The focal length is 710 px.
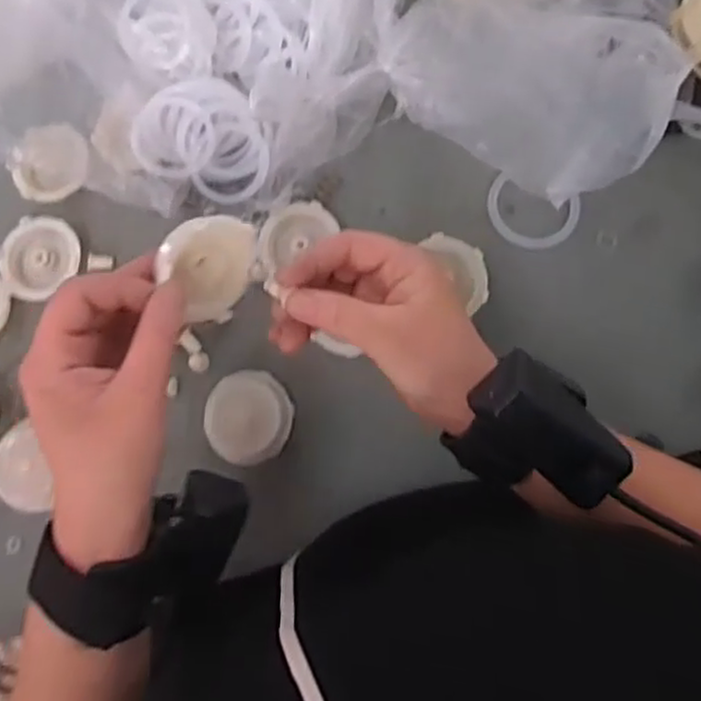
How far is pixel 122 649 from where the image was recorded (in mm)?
355

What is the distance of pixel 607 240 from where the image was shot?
460 mm

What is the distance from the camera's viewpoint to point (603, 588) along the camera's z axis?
0.386 m

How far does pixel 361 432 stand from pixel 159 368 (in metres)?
0.157

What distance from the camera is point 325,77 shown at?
0.443 m

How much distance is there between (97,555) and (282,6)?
0.330 metres

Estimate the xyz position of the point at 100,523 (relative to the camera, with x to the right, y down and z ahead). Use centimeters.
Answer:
(-10.6, 6.8, 32.3)

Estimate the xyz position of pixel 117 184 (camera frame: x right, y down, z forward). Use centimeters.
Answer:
(-14.6, -10.5, 42.8)

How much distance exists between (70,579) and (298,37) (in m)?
0.328

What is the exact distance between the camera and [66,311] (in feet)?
1.038

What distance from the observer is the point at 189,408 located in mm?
475

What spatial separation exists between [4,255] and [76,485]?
8.96 inches

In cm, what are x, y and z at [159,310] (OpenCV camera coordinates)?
(-8.7, -2.1, 32.5)

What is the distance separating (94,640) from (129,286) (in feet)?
0.487

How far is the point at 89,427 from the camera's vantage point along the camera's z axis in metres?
0.311

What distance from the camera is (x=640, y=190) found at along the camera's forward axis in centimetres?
44.7

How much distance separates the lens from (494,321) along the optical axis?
48.1 centimetres
